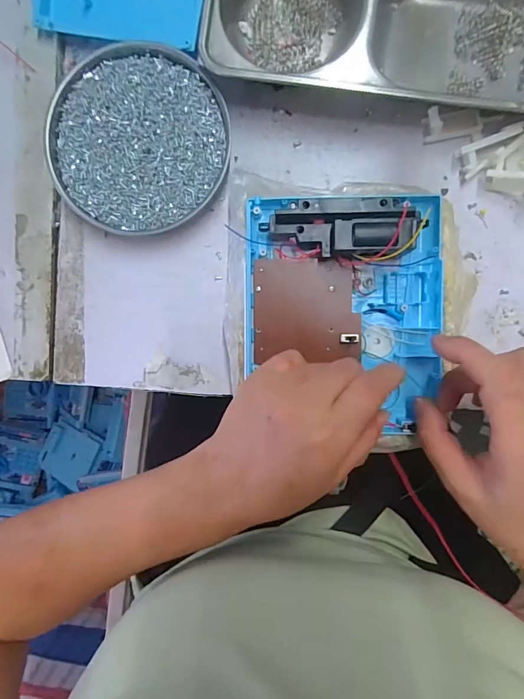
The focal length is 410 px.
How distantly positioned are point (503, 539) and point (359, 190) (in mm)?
236

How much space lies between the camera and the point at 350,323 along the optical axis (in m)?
0.281

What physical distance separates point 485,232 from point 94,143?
30.7 centimetres

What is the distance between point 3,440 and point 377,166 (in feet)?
3.316

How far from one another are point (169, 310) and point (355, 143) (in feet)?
0.641

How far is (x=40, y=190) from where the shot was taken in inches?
12.73

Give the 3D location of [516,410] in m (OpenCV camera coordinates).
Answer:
(0.127, 0.030, 0.204)

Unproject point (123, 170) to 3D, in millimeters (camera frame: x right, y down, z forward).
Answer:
(-107, -138, 314)

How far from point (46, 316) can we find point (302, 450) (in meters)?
0.242

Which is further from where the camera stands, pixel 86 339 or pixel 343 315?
pixel 86 339

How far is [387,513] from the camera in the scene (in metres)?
0.376

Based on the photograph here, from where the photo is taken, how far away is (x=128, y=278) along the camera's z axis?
0.329m

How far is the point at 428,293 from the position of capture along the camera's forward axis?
280 mm

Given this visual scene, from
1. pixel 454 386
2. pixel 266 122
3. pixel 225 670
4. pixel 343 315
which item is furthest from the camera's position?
pixel 266 122

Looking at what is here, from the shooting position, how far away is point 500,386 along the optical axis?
205 millimetres

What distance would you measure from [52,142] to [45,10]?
97mm

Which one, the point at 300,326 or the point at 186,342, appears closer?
the point at 300,326

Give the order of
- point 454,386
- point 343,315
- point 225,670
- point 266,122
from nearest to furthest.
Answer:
1. point 225,670
2. point 454,386
3. point 343,315
4. point 266,122

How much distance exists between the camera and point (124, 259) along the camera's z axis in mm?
328

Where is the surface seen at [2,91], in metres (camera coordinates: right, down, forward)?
(-0.204, -0.203, 0.320)

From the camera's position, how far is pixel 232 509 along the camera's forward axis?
0.236 metres

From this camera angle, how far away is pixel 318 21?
305mm

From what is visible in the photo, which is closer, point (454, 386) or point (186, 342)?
point (454, 386)
